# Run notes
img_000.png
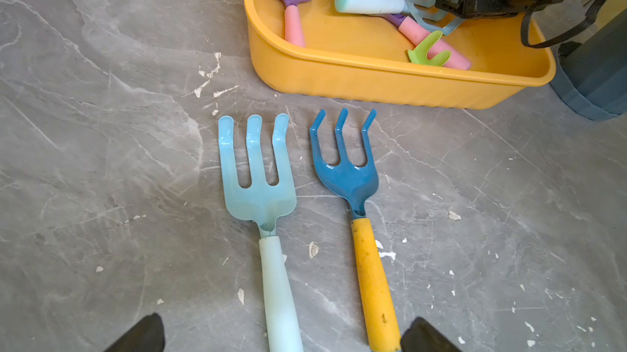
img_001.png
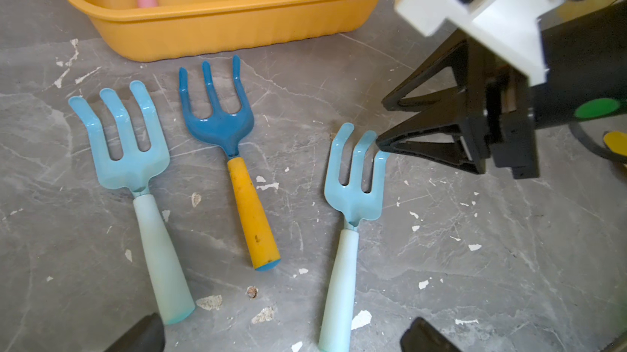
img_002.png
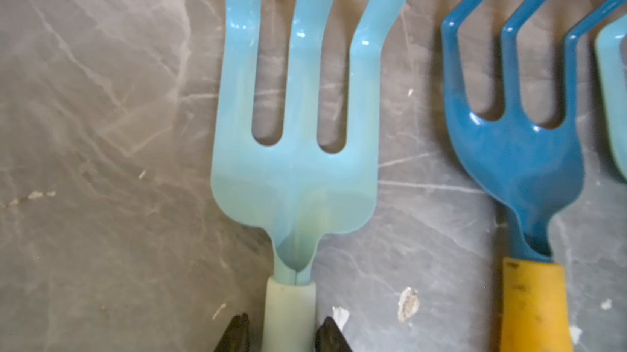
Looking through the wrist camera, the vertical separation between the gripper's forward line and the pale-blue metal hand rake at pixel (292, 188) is 4.5 cm up.
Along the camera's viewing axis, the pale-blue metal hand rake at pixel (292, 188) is 9.6 cm out.
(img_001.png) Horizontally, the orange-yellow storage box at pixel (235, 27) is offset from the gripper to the left.
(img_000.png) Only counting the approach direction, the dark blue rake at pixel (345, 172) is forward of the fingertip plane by 17.0 cm.
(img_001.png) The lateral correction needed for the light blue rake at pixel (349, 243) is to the right.
